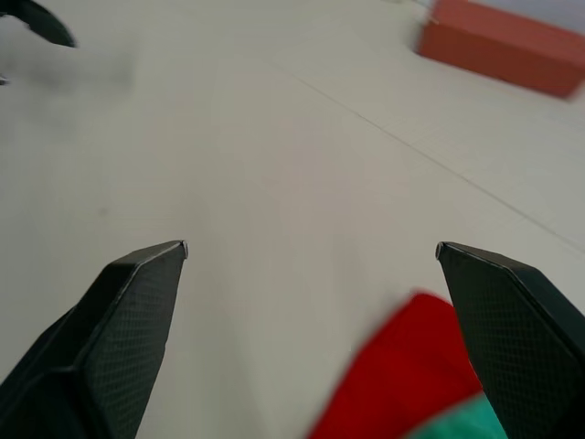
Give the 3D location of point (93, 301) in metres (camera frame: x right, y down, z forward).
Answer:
(-0.035, 0.015, 0.064)

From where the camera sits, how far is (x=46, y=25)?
0.314m

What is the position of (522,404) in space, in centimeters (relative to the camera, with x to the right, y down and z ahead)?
(4.3, 3.4, 6.5)

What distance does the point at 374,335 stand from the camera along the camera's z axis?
0.244 m

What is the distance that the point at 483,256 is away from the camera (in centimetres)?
8.1

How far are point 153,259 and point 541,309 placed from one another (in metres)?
0.076

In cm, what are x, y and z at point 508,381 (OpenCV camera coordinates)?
(4.2, 3.2, 6.9)

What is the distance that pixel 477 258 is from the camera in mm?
82

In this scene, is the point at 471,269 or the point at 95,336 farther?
the point at 471,269

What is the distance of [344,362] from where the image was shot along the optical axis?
234mm

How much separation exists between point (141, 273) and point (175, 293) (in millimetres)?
27

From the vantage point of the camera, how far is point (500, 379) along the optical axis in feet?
0.235

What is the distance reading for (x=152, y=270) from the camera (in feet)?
0.256

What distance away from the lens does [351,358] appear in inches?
9.33

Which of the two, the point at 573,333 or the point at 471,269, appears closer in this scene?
the point at 573,333

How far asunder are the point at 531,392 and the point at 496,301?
0.017m

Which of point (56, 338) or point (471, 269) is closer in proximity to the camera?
point (56, 338)

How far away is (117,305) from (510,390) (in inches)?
2.96

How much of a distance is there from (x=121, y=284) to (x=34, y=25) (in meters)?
0.364

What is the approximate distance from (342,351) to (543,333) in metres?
0.192

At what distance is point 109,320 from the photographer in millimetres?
60
